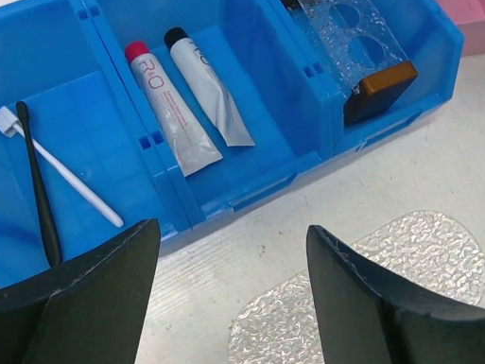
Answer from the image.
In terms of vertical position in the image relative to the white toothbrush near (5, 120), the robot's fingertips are further down.
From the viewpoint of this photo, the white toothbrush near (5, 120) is 38 centimeters away.
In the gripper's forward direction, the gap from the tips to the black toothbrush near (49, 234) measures 11 centimeters.
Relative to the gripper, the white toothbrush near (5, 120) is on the left.
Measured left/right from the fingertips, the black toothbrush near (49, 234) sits 18 centimeters to the left.
